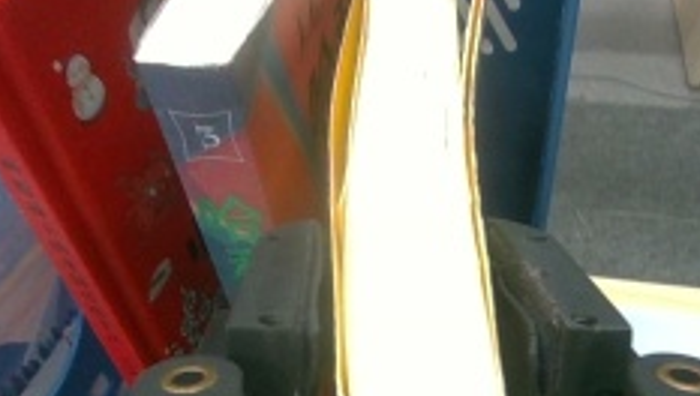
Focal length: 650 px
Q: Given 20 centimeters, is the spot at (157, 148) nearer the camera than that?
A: yes
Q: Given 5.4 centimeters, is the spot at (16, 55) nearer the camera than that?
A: no
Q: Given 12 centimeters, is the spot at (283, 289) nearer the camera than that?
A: yes
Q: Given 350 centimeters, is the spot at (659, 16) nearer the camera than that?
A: yes
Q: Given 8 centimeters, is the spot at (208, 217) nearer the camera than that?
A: no
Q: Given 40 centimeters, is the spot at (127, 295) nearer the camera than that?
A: yes
